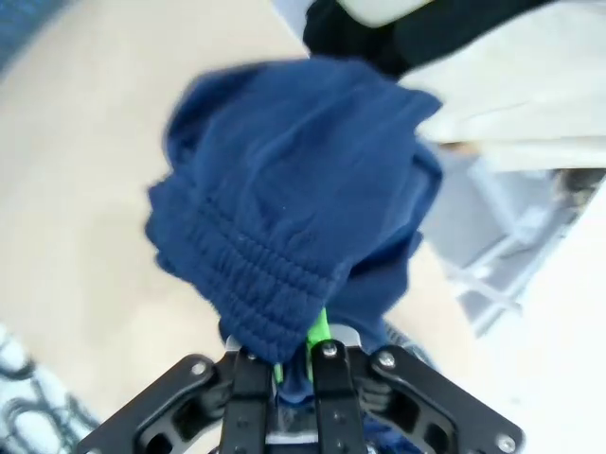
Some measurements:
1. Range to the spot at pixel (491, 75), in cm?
Roughly 36.8 cm.
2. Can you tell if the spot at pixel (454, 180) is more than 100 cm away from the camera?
Yes.
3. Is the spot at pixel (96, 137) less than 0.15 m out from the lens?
No.
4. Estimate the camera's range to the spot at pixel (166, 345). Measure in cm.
Somewhere near 45.3 cm.
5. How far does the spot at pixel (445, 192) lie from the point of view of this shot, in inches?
Roughly 60.4 in.
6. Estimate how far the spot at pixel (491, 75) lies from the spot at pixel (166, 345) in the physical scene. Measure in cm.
It comes to 58.1 cm.
